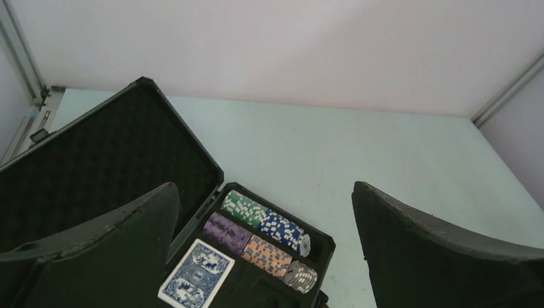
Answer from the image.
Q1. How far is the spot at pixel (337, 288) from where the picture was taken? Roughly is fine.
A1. 20 inches.

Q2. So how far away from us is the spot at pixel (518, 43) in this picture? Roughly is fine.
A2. 29 inches.

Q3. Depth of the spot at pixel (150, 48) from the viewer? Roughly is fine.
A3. 24 inches.

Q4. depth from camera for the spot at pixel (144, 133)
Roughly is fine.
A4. 17 inches.

